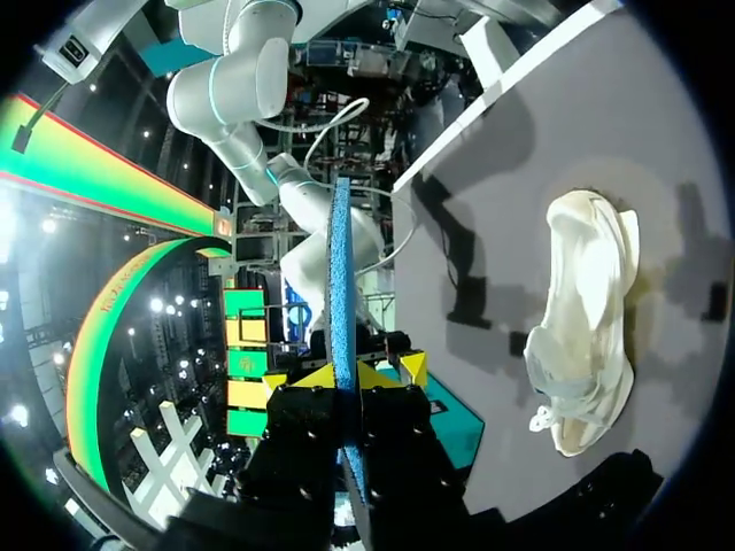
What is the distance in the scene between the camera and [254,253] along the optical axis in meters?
2.16

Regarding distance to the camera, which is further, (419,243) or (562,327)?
(419,243)

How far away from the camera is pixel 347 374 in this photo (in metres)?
0.09

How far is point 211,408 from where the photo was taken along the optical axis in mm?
5372

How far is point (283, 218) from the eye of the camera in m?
2.19

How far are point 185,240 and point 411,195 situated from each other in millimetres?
5754

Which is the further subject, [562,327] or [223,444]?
[223,444]

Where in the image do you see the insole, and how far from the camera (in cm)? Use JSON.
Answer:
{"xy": [339, 276], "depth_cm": 9.0}

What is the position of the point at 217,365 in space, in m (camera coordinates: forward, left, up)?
(6.031, 4.240, -2.719)

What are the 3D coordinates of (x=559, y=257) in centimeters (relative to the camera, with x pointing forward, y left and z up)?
(17.5, -19.3, 1.6)

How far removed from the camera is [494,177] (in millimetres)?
363

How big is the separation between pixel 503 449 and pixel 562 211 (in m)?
0.41

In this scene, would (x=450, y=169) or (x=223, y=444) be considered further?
(x=223, y=444)

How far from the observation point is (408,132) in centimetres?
246.8

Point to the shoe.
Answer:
(586, 321)

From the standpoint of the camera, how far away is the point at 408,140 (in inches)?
98.42

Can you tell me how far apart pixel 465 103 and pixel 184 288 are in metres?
6.61

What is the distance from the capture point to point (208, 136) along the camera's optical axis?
0.31m

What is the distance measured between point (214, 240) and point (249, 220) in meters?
4.49
